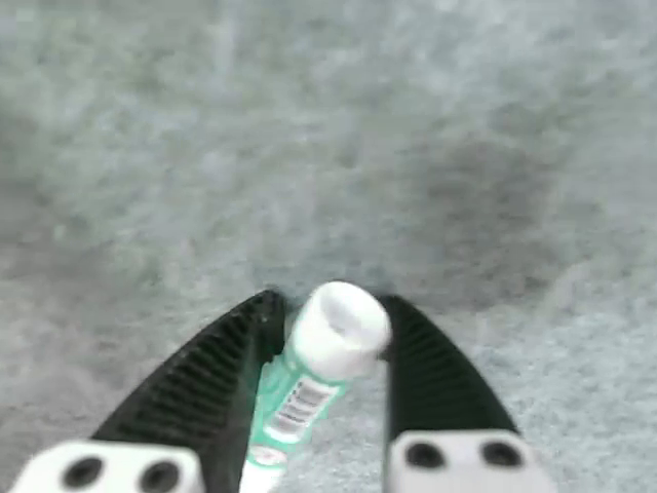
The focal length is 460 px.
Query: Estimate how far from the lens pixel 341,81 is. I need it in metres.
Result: Approx. 0.094 m
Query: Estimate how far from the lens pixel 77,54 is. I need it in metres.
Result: Approx. 0.094 m
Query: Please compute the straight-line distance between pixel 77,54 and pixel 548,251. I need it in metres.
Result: Approx. 0.114 m
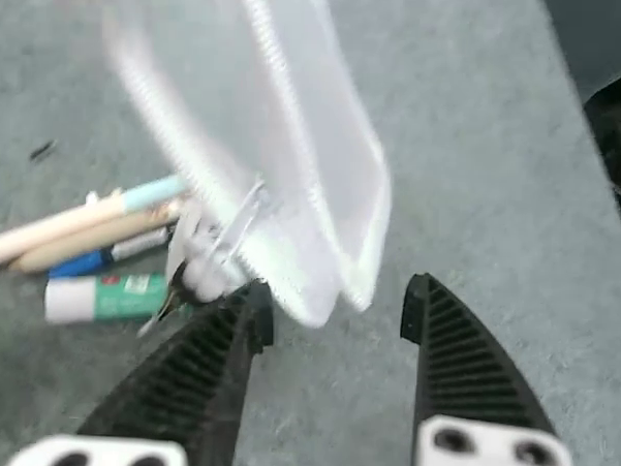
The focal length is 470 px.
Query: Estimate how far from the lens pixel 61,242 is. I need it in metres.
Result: Approx. 0.234 m
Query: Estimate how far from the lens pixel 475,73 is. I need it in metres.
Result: Approx. 0.368 m
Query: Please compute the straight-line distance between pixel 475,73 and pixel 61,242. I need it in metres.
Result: Approx. 0.314 m
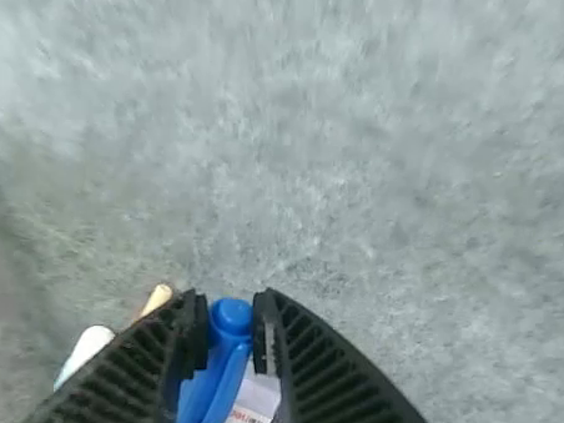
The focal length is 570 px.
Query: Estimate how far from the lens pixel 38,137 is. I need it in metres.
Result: Approx. 0.171 m
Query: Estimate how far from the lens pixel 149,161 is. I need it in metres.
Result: Approx. 0.172 m
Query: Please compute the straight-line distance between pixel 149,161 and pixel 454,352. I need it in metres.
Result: Approx. 0.114 m
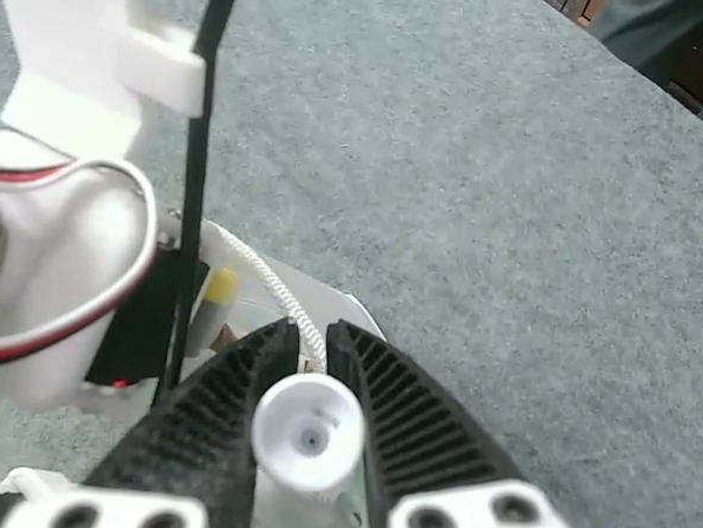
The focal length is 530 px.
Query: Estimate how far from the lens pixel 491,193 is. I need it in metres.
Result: Approx. 0.401 m
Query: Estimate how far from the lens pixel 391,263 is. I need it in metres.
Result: Approx. 0.375 m
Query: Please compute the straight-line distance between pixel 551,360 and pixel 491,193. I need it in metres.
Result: Approx. 0.128 m
